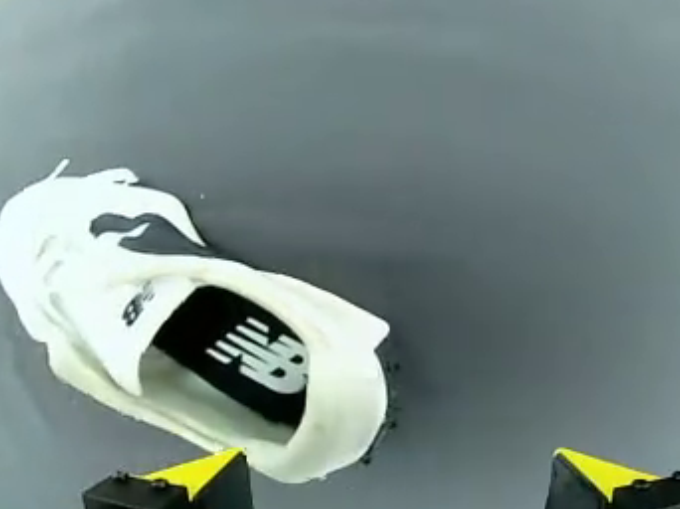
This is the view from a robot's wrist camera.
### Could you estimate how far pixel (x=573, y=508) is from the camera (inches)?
3.1 in

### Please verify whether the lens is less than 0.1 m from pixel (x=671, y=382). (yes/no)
no

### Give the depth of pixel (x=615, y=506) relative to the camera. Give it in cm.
5.9 cm

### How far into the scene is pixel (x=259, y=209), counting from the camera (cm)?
25.5 cm

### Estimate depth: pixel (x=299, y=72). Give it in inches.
10.6 in

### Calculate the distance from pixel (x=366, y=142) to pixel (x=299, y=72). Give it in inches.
2.9 in

